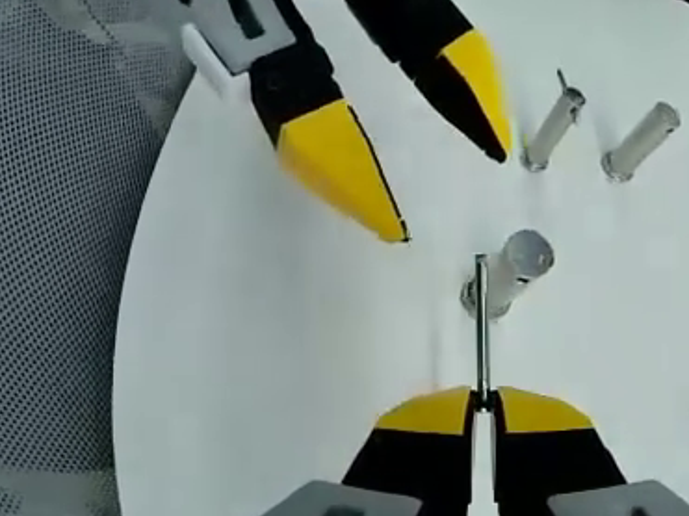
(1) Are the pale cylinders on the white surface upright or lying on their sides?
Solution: The pale cylinders are standing upright.
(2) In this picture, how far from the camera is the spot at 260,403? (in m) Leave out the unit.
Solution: 0.178
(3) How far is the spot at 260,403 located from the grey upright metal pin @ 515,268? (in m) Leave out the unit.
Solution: 0.131
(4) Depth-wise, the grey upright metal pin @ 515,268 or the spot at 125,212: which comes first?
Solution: grey upright metal pin @ 515,268
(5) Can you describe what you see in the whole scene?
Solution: I see a white surface with a curved edge and three pale cylinders on it, one with a thin pin sticking out of its top. My black and yellow gripper is at the bottom, holding a thin metal rod, and another gripper with similar yellow and black fingers reaches in from the top. Grey mesh-like material is visible on the left.
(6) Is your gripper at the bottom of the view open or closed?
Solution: My gripper is closed around a thin metal rod.
